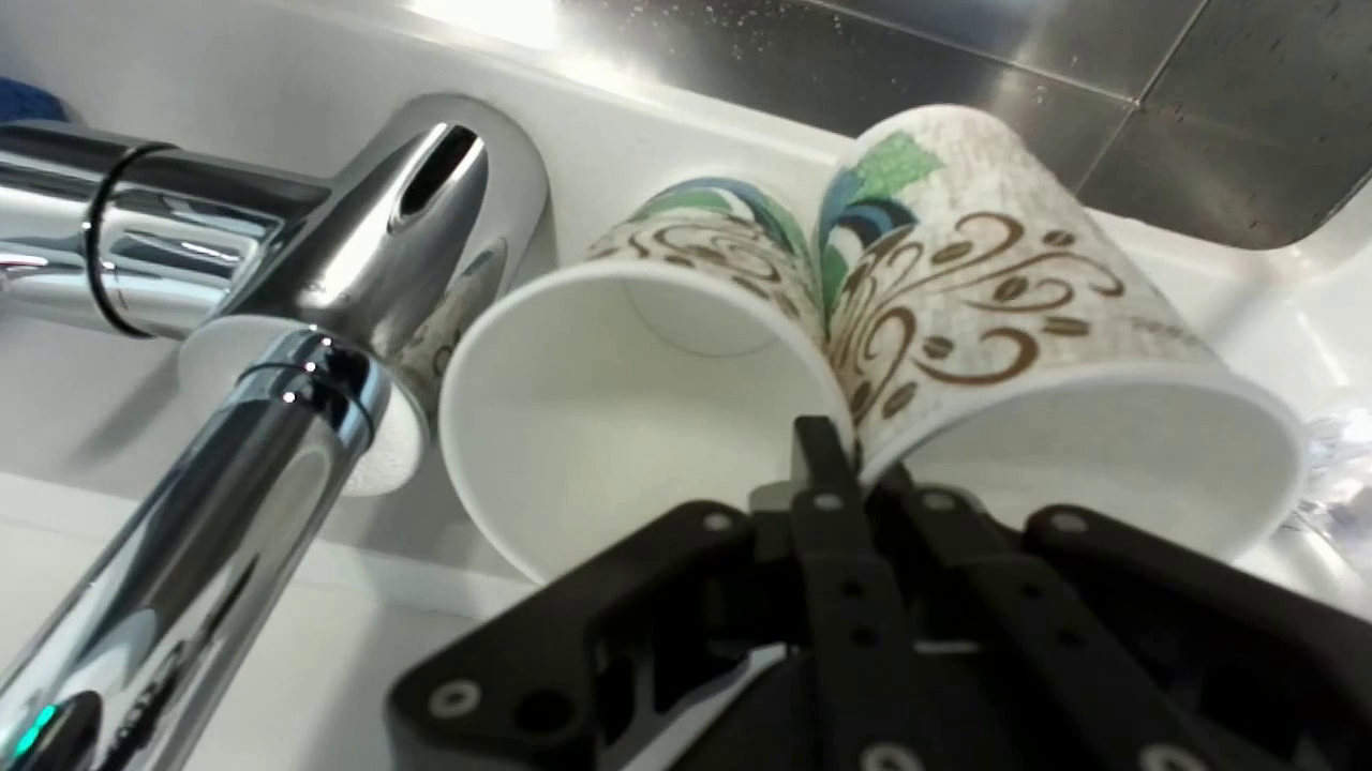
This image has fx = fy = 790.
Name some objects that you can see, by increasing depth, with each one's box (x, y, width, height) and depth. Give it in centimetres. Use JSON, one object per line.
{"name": "chrome faucet", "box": [0, 95, 548, 676], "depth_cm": 17.9}
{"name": "blue sponge", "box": [0, 78, 68, 44], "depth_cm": 22.6}

